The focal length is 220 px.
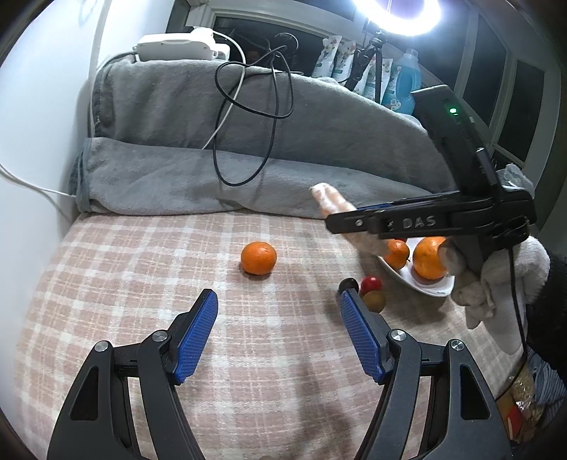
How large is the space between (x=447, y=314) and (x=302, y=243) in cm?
24.2

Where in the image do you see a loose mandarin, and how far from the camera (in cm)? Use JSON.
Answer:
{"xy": [259, 257], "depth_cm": 20.9}

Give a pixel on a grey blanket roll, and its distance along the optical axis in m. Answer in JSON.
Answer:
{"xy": [198, 184], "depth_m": 0.262}

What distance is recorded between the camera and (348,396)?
13.7 cm

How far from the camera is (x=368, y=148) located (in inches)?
12.74

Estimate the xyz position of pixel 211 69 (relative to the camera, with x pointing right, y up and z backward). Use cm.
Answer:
(-8.8, 21.4, -21.0)

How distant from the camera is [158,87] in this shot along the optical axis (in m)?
0.21

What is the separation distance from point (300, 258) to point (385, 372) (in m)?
0.20

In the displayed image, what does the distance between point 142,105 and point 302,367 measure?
35.8 centimetres

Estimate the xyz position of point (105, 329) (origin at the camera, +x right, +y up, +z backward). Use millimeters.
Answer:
(-148, -81, -128)

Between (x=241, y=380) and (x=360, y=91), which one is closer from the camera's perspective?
(x=241, y=380)

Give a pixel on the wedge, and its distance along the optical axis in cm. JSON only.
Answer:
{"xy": [328, 196], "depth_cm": 20.9}

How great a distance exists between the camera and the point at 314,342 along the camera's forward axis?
177 mm

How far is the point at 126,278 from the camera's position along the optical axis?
174mm

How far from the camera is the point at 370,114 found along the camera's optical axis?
0.930 ft

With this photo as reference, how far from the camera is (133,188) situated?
0.23 meters

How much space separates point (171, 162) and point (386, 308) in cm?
32.7

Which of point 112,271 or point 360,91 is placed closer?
point 112,271

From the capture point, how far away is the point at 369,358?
6.9cm

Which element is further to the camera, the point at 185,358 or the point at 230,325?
the point at 230,325

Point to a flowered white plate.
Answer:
(431, 288)
